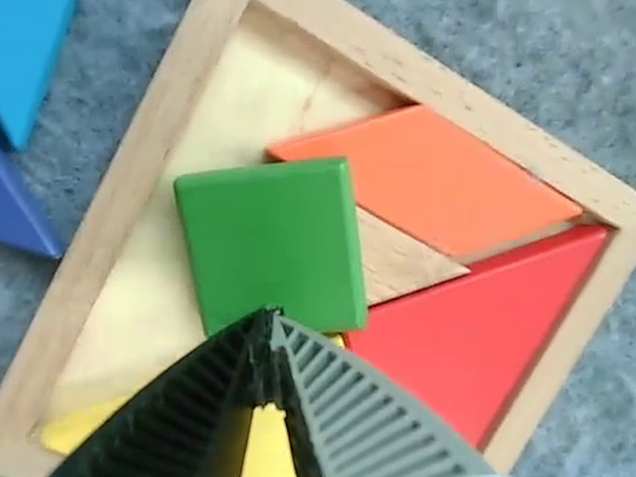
Which has the lower depth value, the spot at 158,247 or the spot at 620,262? the spot at 158,247
Which has the lower depth value, the spot at 635,15 or the spot at 328,405? the spot at 328,405
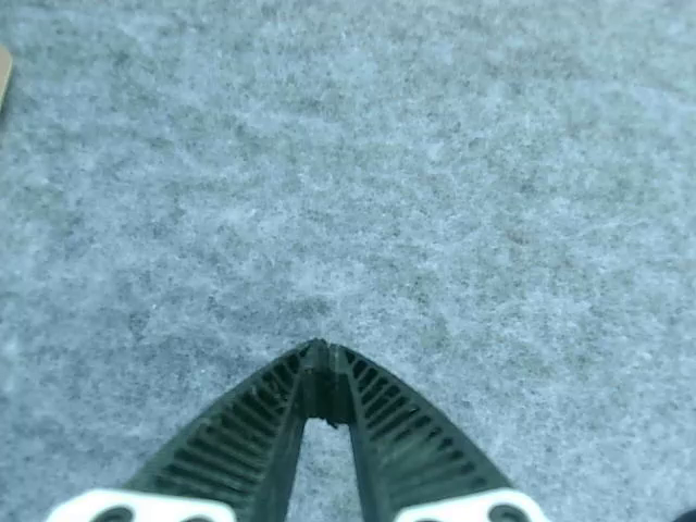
Which has the lower depth value, the spot at 33,505 or the spot at 508,81? the spot at 33,505
Which has the lower depth value, the spot at 314,361 or the spot at 135,51? the spot at 314,361
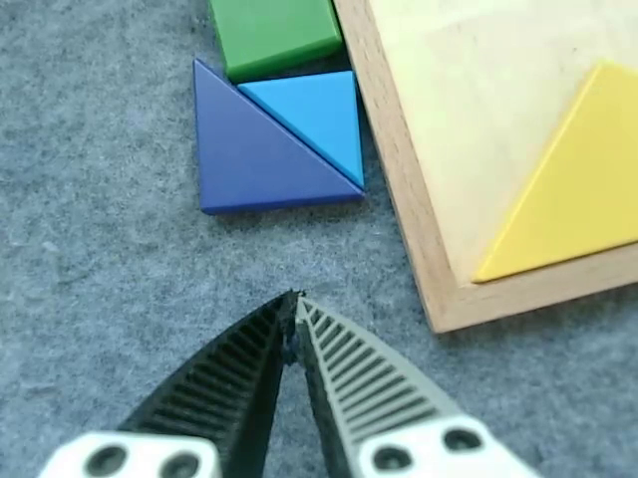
Which has the lower depth value, the spot at 209,358 or the spot at 332,114? the spot at 209,358
